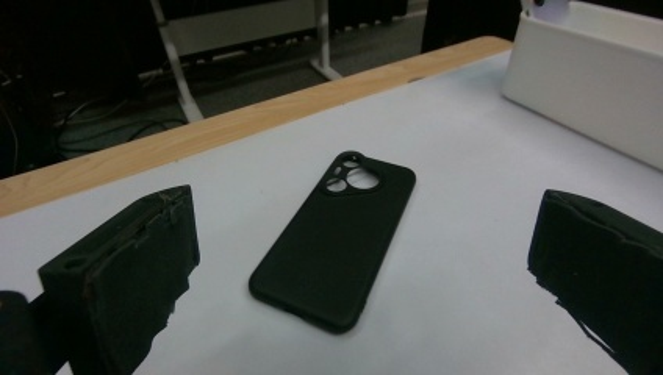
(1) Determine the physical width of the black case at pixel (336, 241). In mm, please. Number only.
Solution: 74
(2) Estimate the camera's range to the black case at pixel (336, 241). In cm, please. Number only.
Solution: 24.9
